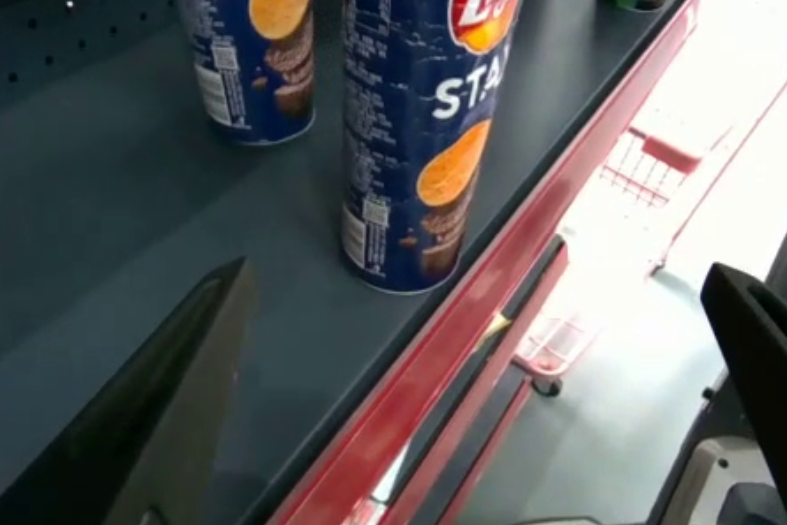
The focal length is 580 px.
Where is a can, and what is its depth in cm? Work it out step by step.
Location: (246, 15)
Edge pixels: (195, 61), (313, 61)
Span in the image = 313 − 195 = 118 px
True span ≈ 6.7 cm
Depth = focal length × true span ÷ span in the image = 580 × 6.7 ÷ 118 = 32.9 cm
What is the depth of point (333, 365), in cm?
28.7
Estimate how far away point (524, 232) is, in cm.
37.4
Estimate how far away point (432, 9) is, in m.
0.192
